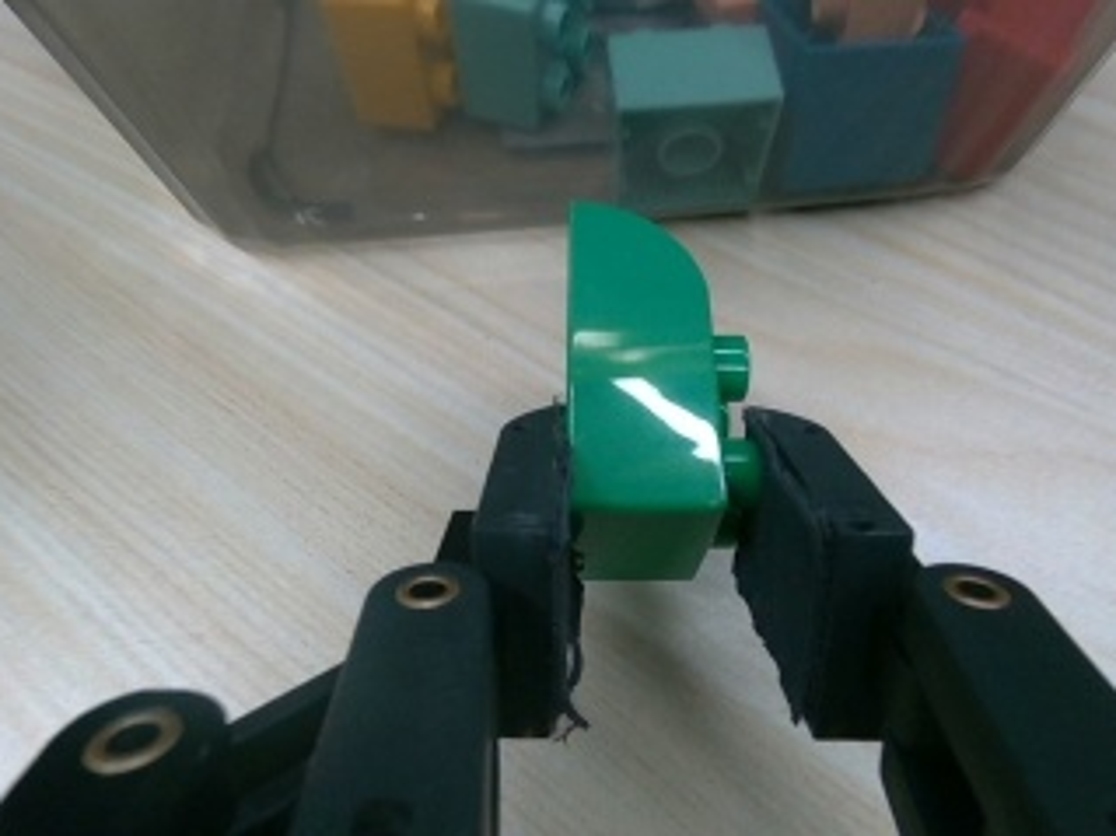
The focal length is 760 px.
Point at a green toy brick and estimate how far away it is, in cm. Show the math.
Location: (701, 96)
Edge pixels: (622, 126), (779, 114)
Size in pixels = √((779 - 622)² + (126 - 114)²) = 157 px
Physical size ≈ 3.1 cm
Distance = focal length × physical size / size in pixels = 760 × 3.1 / 157 = 15.0 cm
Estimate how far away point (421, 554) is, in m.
0.14
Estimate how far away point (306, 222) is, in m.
0.16
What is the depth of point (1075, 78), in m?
0.15
